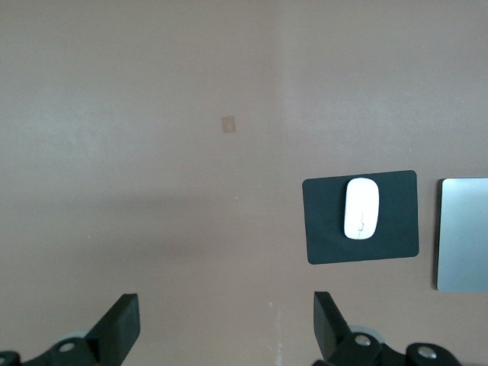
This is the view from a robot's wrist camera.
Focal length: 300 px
Along whichever side is longest, how long is the mouse located at (361, 213)? Reply in plain English. -> I'd guess 110 mm.
Could you tell me whether the mouse located at (361, 213) would fit into a gap 38 mm wide? Write 1 for yes and 0 for no. -> 0
Can you tell how far the mouse located at (361, 213) is from the camera? Reply in plain English. -> Depth: 529 mm.
